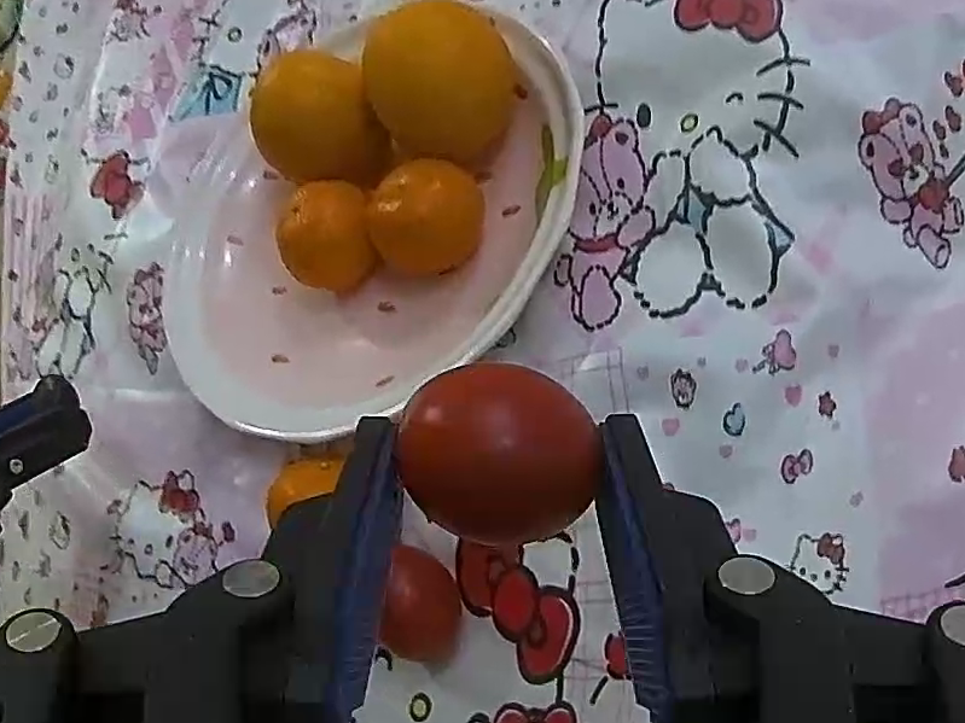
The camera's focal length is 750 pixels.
width of the orange @ 423,213 in scene:
4.2 centimetres
the red tomato @ 423,599 depth:
20.4 centimetres
the orange @ 423,213 observed depth:
25.7 centimetres
